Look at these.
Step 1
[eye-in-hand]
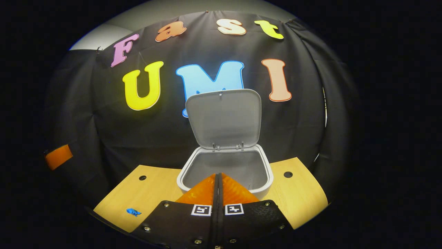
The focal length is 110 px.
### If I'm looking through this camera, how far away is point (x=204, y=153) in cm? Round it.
That's 31 cm.

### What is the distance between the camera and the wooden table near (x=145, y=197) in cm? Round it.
Somewhere near 32 cm.

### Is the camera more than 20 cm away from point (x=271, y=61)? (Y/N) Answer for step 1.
Y

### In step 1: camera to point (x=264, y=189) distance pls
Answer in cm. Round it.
Around 16 cm.

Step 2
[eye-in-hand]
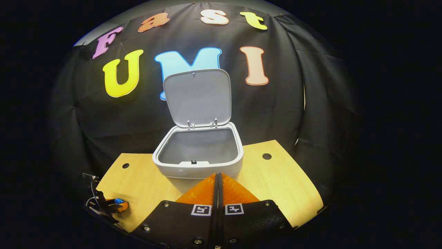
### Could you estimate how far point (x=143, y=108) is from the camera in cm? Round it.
Around 47 cm.

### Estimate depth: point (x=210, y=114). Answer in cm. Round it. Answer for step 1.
26 cm, roughly.

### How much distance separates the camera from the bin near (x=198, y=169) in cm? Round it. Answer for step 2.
It's about 19 cm away.

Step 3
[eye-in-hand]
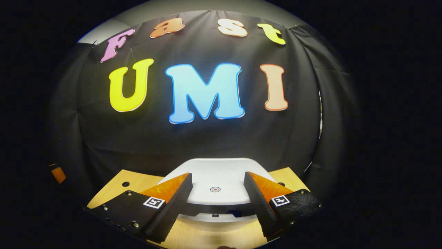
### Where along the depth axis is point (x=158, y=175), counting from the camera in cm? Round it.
About 50 cm.

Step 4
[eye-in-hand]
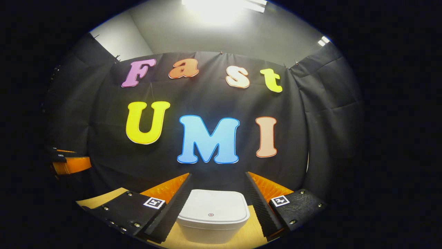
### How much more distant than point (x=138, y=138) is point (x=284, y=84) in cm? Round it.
About 27 cm.

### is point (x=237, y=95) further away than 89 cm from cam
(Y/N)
N

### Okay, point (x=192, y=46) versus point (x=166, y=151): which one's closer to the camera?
Point (x=166, y=151) is closer.

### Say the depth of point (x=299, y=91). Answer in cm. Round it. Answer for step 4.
Looks like 75 cm.

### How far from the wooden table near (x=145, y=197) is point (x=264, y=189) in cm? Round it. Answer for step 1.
51 cm

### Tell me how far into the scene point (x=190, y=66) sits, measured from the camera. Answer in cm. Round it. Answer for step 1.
About 44 cm from the camera.

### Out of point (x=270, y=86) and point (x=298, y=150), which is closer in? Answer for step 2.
Pretty sure it's point (x=270, y=86).

